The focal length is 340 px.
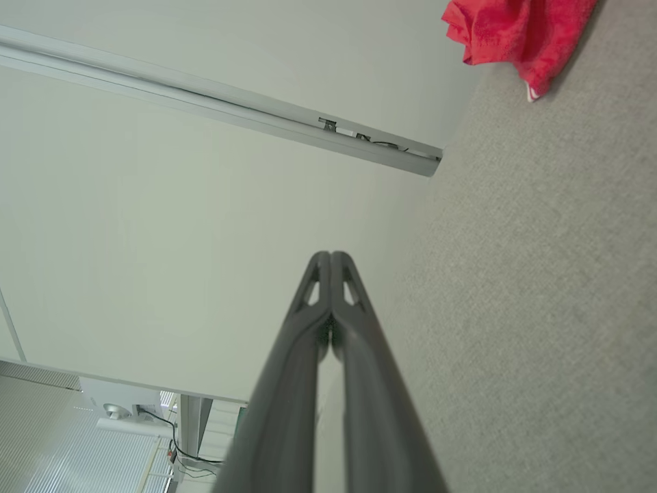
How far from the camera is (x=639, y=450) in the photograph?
0.130 metres

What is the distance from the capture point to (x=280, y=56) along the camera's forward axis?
0.588 metres

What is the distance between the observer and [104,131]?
0.679 m

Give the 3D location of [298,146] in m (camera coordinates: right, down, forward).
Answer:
(-0.062, -0.206, 0.684)

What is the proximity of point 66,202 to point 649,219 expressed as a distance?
3.268ft

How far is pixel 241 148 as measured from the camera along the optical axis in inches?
27.12

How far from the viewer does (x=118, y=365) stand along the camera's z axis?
1141 mm

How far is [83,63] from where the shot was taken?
0.610 m

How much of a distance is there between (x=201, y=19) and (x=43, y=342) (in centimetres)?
112.2

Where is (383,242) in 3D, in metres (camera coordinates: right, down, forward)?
(0.133, -0.013, 0.816)

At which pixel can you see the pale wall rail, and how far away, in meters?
[206, 105], 0.642 meters

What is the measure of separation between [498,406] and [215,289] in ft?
2.738

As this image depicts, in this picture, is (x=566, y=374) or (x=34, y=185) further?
(x=34, y=185)

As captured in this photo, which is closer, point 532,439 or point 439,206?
point 532,439

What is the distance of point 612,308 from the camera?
0.497 feet

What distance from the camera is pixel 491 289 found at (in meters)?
0.236

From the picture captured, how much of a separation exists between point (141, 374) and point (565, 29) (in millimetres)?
1380

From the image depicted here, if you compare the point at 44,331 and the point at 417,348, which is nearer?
the point at 417,348
